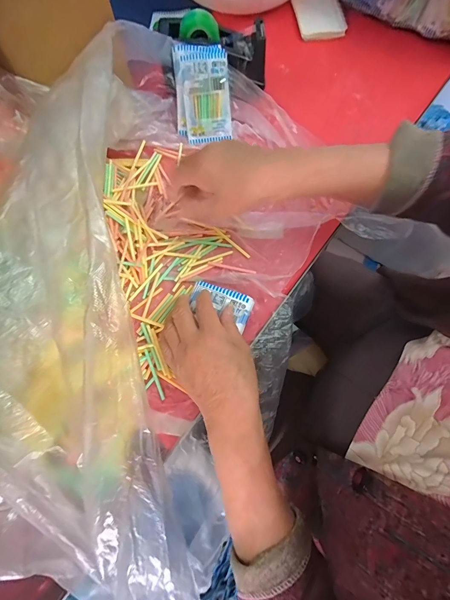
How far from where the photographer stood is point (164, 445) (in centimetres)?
31.8

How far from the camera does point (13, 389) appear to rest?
0.707 feet

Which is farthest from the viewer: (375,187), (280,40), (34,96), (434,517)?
(280,40)

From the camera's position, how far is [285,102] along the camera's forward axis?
0.51 metres

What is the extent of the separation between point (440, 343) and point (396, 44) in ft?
1.86

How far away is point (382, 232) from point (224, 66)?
310mm

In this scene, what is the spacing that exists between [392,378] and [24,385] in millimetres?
341

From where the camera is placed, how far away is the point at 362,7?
54.1 cm

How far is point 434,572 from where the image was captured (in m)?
0.18

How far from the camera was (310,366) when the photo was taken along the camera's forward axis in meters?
0.53

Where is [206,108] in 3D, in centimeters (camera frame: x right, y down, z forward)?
(-2.6, -27.5, 42.4)

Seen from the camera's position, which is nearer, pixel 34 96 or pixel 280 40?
pixel 34 96

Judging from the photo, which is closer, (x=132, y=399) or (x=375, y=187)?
(x=132, y=399)

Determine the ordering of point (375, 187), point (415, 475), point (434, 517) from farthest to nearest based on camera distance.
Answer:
point (375, 187) → point (415, 475) → point (434, 517)

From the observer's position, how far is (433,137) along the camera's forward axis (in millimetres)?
266

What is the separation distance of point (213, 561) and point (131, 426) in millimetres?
206

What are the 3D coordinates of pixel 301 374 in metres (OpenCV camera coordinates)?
(0.135, 0.131, 0.522)

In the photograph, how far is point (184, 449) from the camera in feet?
1.03

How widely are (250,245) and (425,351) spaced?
22.7 cm

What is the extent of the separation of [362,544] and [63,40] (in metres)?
0.56

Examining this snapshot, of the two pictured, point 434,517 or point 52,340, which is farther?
point 52,340

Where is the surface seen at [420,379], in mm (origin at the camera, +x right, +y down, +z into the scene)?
(175, 71, 264)

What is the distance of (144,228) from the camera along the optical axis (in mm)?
388
